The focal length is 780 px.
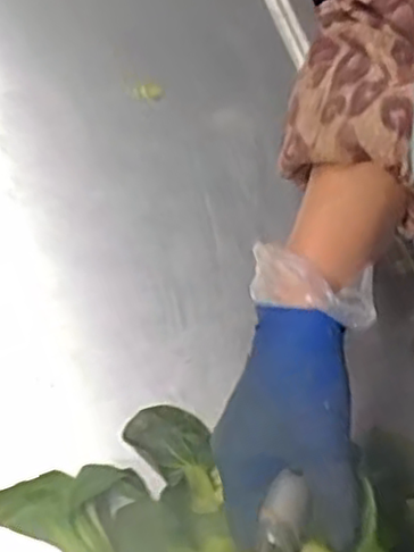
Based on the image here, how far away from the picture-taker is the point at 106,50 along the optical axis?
650 millimetres

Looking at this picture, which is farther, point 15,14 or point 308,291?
point 15,14

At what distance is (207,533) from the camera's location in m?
0.47

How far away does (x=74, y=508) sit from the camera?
462mm

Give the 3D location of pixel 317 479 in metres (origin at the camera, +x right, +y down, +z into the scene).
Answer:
(0.053, 0.097, 0.359)

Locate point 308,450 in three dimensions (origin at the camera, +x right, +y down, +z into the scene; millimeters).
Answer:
(48, 83, 361)

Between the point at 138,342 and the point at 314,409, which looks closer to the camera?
the point at 314,409

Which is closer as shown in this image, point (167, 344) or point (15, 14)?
point (167, 344)

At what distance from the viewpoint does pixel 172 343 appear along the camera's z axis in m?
0.54

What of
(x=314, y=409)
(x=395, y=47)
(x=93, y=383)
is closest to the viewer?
(x=314, y=409)

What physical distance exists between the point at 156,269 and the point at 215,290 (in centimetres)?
4.5

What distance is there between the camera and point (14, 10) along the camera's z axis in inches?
26.29

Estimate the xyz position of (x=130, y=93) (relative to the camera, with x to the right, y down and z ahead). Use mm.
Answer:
(-58, -139, 614)

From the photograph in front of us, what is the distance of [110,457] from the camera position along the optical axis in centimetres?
50.1

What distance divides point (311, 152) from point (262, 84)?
0.752ft

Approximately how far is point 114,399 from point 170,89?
0.823 feet

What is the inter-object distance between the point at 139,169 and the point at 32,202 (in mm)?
82

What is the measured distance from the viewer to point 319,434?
0.36m

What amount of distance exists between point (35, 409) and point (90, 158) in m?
0.20

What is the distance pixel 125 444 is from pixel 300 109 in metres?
0.24

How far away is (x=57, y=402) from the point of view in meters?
0.52

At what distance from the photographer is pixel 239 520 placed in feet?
1.23

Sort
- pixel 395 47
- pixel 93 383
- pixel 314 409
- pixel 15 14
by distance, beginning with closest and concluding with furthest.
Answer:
pixel 314 409
pixel 395 47
pixel 93 383
pixel 15 14
